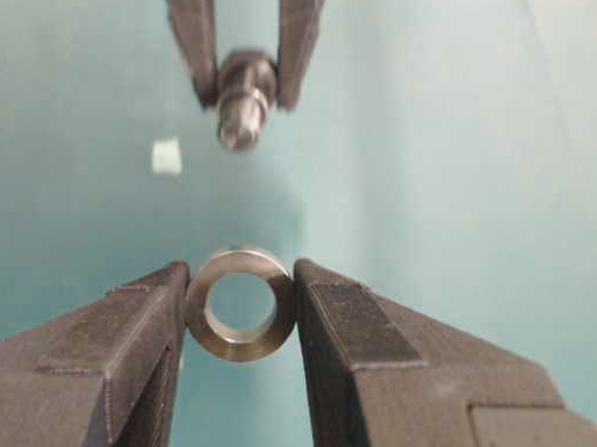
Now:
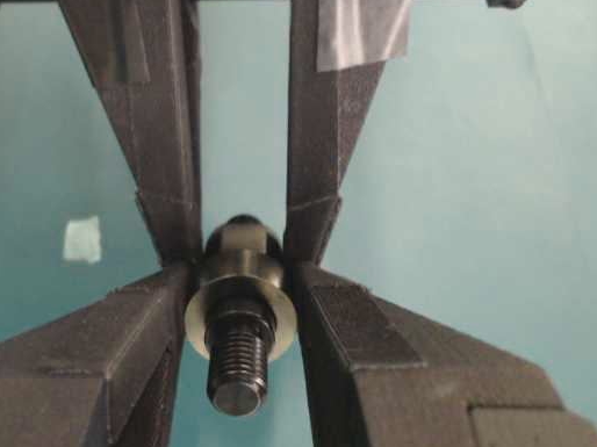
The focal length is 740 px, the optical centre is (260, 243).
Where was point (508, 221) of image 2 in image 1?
[498, 128]
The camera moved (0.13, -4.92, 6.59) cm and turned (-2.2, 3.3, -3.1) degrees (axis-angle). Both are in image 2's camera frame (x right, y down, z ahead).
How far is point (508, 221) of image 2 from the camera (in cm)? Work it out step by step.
Same point in image 1: (498, 128)
Lens distortion: small
Corrected for the turn = (498, 128) rotated by (2.2, -3.3, 3.1) degrees = (460, 113)
Shift in y = 113 - 221 = -108 px
Pixels from centre = 113 - 243 = -130 px
Depth = (focal length * move down - pixels from centre * move ahead) / shift = (740 * (-4.92) - (-130) * 6.59) / (-108) = (-3640.8 - (-856.7)) / (-108) = -2784.1 / (-108) = 25.8 cm
